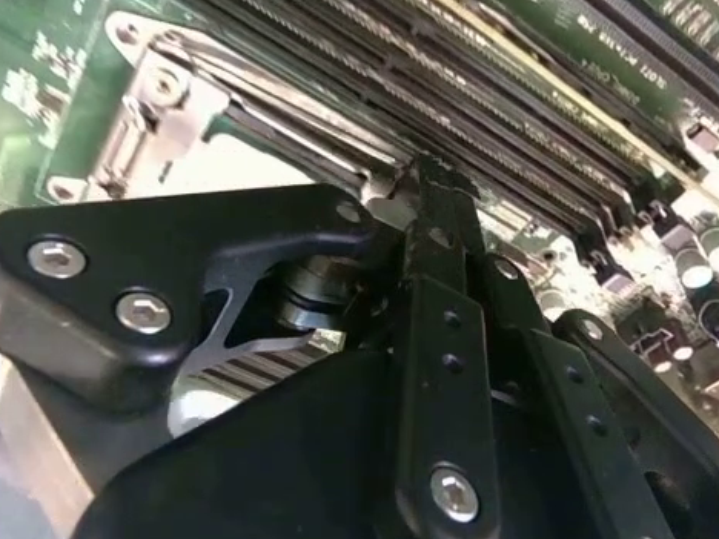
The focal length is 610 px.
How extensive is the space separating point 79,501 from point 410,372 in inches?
1.52

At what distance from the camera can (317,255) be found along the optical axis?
0.339ft

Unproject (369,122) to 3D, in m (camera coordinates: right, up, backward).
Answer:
(0.003, 0.037, -0.149)

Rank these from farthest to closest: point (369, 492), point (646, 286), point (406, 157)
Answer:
point (646, 286)
point (406, 157)
point (369, 492)

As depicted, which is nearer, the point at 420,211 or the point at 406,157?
the point at 420,211

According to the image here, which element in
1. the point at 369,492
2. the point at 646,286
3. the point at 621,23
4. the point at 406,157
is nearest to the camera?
the point at 369,492

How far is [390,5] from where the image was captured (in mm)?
128

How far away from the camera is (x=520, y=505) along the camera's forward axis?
74 mm

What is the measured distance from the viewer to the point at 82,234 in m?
0.08

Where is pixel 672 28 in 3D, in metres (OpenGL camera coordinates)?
(0.066, 0.051, -0.122)

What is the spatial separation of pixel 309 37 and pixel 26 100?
0.252ft

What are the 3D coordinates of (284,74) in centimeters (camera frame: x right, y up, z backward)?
(-1.8, 4.6, -14.2)

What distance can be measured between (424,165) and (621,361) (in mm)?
67

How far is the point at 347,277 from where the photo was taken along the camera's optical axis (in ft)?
0.36

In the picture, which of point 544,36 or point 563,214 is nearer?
point 544,36

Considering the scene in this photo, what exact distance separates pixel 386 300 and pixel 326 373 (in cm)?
2.9

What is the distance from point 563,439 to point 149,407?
2.00 inches

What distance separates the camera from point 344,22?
132 mm

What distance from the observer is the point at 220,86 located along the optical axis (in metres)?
0.14

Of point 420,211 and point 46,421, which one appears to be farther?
point 420,211

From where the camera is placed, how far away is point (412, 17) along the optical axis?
5.10 inches

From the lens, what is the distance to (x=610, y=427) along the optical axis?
0.08 meters
